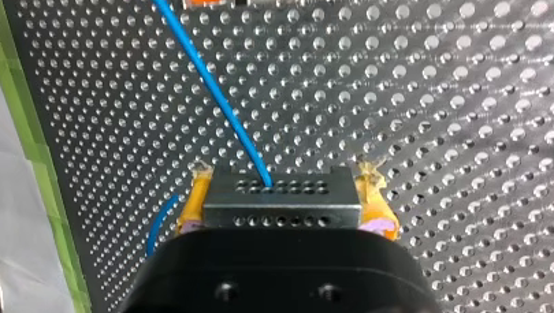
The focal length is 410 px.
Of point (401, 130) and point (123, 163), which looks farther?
point (123, 163)

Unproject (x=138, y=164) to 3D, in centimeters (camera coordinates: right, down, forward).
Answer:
(-15.0, 0.9, 45.0)

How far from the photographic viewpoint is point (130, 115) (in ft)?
1.397

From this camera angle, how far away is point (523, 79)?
0.286 m

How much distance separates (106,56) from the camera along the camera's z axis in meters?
0.412

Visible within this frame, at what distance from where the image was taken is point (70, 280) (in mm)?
600

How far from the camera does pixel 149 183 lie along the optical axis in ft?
1.483

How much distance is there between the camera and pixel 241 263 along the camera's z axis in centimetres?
8.0

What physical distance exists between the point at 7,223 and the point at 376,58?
1.981 ft

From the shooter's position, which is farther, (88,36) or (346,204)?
(88,36)

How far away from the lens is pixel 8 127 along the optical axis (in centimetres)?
53.2

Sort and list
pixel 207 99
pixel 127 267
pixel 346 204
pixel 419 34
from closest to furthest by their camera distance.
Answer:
pixel 346 204
pixel 419 34
pixel 207 99
pixel 127 267

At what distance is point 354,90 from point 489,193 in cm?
13.4

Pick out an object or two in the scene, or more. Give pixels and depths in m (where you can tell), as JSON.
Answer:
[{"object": "blue cable", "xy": [218, 96]}, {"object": "connector", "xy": [277, 198], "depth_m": 0.109}]

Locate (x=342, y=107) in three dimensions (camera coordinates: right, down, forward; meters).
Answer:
(0.055, -0.041, 0.346)

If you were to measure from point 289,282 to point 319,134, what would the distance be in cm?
28.9

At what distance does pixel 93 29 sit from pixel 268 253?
0.395 meters

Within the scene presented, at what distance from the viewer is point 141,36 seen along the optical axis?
0.385m
